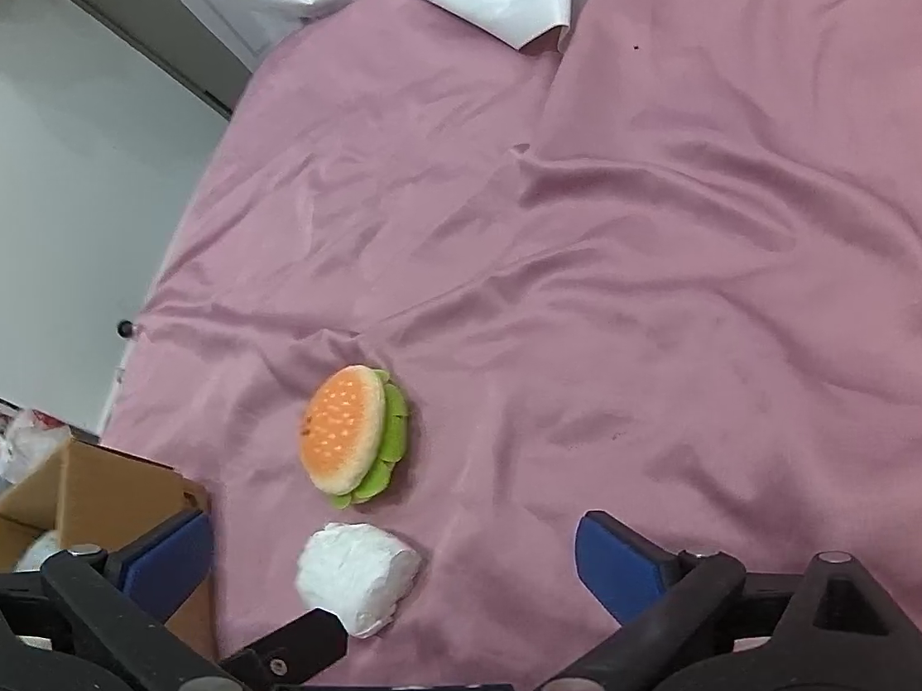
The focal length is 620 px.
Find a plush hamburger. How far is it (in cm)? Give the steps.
Position in the image: (351, 435)
Edges: (349, 503), (356, 365)
Span in the image = √((356 − 349)² + (503 − 365)²) = 138 px
Actual span ≈ 5.9 cm
Depth = focal length × actual span / span in the image = 620 × 5.9 / 138 = 26.5 cm
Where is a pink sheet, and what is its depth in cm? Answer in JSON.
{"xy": [709, 275], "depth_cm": 20.3}
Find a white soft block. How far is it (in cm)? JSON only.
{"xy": [356, 570], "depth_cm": 22.8}
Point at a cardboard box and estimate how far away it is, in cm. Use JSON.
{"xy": [98, 495], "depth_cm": 28.9}
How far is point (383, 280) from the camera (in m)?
0.320
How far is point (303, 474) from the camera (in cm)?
30.4
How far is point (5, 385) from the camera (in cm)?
119.3
